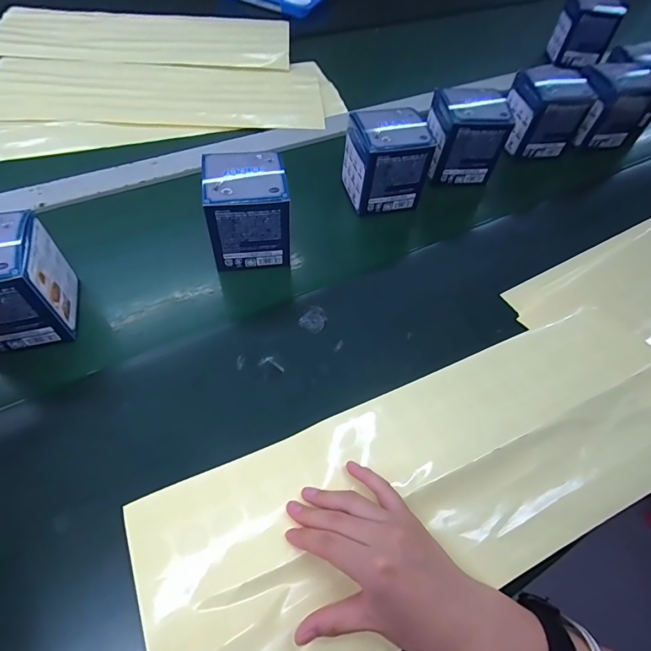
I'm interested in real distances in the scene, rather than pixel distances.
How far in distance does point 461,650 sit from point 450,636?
0.033ft

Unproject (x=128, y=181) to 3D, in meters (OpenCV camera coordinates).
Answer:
(-0.253, -0.184, 0.507)

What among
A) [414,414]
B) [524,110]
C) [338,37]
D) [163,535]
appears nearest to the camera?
[163,535]

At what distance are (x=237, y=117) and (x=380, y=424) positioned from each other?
0.48 m

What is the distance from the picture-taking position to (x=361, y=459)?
1.085 feet

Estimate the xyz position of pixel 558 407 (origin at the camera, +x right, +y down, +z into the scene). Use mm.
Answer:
(204, 72, 347)

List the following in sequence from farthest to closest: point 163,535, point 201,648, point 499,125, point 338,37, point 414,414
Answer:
point 338,37
point 499,125
point 414,414
point 163,535
point 201,648

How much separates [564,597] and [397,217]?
1184 mm

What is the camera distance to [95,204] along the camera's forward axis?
0.49m

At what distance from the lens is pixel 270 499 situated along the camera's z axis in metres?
0.31

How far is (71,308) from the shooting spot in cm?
38.3

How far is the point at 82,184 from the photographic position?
49.9 cm

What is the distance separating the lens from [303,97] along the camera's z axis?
62.9 cm

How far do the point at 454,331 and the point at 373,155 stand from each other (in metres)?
0.24

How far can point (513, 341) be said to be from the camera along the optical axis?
39.4 centimetres

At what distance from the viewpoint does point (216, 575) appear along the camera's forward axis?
0.925ft

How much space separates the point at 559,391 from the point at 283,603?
288mm

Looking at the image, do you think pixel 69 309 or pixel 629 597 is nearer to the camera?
pixel 69 309

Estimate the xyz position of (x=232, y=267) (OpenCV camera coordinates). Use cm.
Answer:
(-10.3, -6.4, 43.7)

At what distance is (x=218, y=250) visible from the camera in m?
0.41

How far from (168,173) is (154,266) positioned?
12.2cm

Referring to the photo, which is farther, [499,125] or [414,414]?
[499,125]

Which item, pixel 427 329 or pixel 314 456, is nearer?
pixel 314 456
